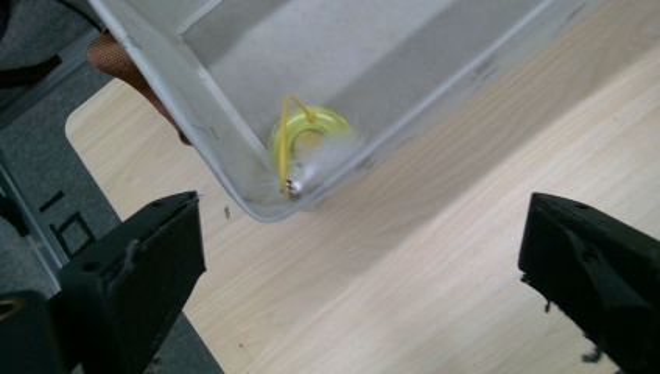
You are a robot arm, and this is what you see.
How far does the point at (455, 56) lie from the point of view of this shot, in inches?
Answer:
14.6 inches
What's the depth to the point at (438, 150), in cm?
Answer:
37.3 centimetres
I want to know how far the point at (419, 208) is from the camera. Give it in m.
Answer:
0.372 metres
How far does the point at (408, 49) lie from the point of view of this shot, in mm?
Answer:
377 millimetres
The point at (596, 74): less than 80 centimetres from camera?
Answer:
yes
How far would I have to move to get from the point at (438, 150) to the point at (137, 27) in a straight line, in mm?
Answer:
303 millimetres
